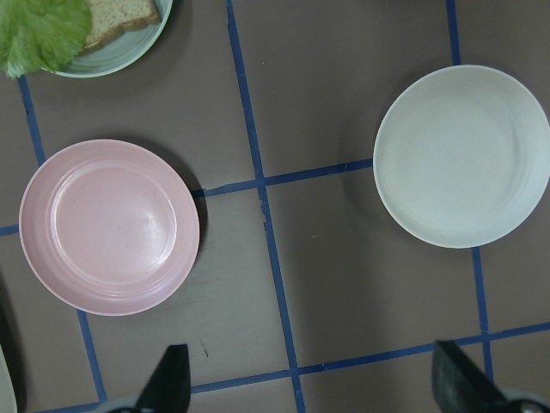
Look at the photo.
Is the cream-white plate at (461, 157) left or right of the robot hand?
right
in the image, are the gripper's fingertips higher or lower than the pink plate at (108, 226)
lower
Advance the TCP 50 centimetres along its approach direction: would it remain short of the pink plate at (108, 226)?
no
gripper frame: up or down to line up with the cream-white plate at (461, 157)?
up
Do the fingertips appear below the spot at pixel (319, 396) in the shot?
no
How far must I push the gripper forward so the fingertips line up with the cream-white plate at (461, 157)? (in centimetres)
31.5
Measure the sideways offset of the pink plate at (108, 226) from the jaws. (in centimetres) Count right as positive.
-21.4
